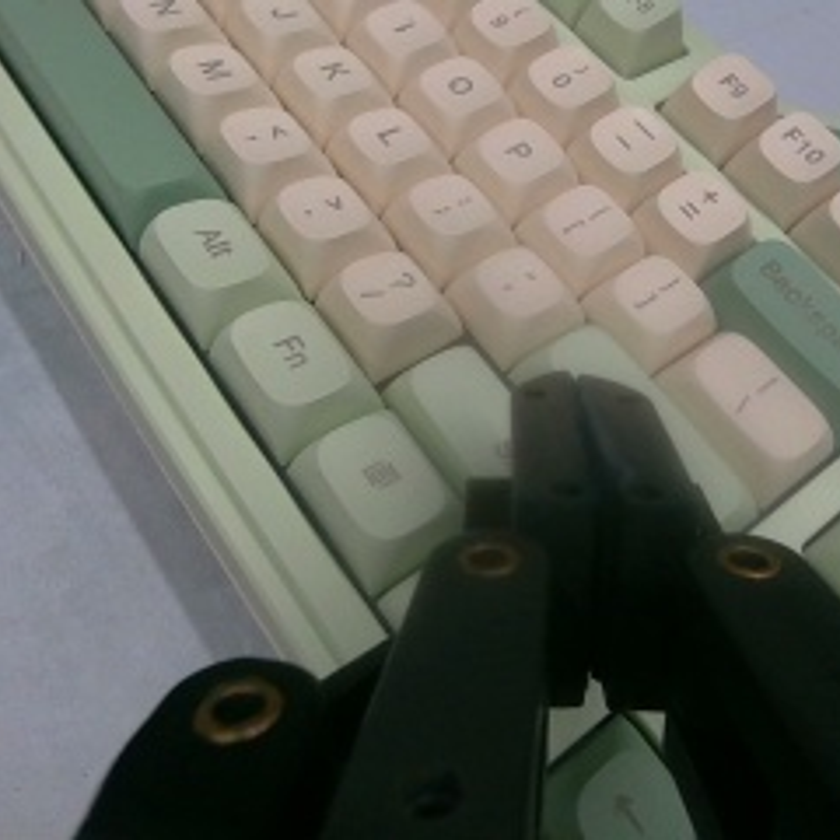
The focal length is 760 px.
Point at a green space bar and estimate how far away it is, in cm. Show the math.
Location: (141, 166)
Opposite edges: (51, 128), (136, 71)
Size in the image = √((136 - 51)² + (128 - 71)²) = 102 px
Real size ≈ 1.7 cm
Depth = focal length · real size / size in the image = 760 · 1.7 / 102 = 12.7 cm
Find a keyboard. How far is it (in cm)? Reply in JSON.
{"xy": [372, 208], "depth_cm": 13.2}
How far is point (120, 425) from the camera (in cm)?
13.0
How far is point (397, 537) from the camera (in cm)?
10.0
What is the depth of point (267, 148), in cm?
12.8
